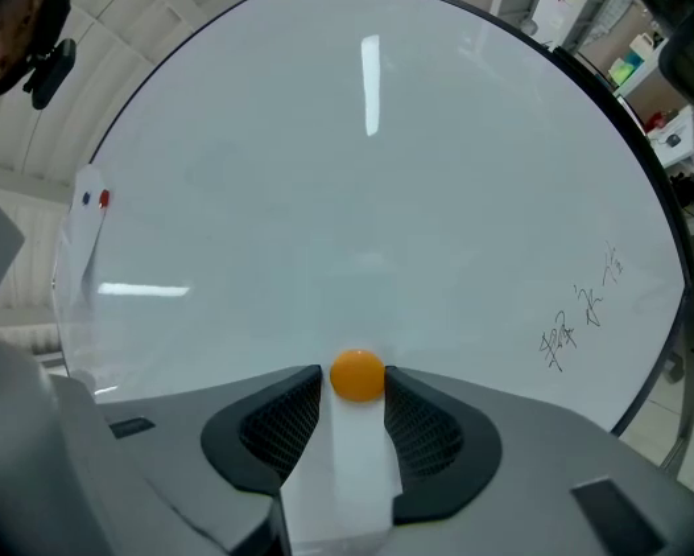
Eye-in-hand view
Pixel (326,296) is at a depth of 11.7 cm.
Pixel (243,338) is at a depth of 12.8 cm.
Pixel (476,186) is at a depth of 10.1 cm.
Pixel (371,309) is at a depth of 11.2 cm.
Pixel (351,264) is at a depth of 11.5 cm.
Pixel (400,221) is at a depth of 11.0 cm.
